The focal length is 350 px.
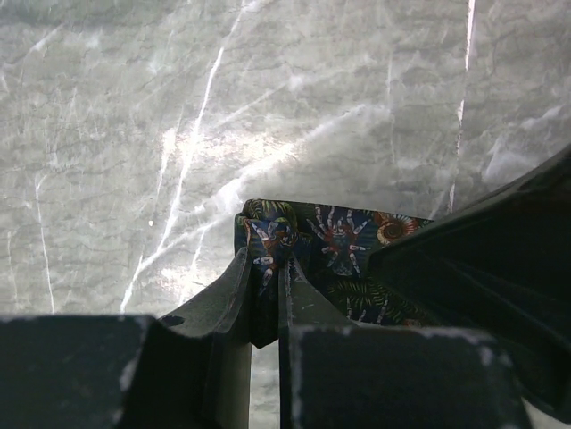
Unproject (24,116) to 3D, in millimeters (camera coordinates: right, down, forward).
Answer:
(-145, -56, 193)

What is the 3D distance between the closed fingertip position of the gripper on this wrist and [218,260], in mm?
50

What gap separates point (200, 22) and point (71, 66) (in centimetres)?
7.5

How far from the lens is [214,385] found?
62 millimetres

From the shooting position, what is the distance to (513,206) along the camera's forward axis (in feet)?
0.305

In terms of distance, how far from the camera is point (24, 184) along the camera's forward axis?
197 mm

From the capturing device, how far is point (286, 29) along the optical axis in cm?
17.4

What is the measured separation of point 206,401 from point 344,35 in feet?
0.555

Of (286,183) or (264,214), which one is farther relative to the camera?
(286,183)

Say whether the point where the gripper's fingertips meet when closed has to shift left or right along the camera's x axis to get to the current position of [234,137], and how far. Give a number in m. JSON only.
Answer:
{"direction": "left", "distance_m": 0.020}

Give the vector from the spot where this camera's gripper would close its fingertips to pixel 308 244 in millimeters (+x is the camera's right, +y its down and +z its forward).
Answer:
(17, -5, 17)

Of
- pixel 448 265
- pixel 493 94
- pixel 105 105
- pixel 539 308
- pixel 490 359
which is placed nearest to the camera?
pixel 490 359

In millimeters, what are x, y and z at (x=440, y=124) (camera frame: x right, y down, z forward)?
(76, -45, 170)

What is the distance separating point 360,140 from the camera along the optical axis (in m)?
0.175

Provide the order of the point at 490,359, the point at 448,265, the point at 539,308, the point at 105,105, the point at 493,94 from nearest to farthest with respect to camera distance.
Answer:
the point at 490,359 < the point at 539,308 < the point at 448,265 < the point at 493,94 < the point at 105,105

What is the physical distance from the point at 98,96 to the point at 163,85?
0.123 ft

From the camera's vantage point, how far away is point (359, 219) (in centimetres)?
17.2

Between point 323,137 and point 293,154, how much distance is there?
1.8 cm

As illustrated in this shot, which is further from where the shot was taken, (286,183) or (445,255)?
(286,183)

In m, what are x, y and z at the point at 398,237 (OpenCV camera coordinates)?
(0.055, 0.010, 0.168)

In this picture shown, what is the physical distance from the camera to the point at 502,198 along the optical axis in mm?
96

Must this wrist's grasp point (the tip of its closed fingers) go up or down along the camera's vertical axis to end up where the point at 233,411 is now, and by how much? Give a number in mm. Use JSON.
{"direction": "down", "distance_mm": 30}

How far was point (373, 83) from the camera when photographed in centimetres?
17.2

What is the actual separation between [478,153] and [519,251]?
0.086 metres

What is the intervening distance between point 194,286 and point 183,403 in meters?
0.141

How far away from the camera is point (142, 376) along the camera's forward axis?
0.039 metres
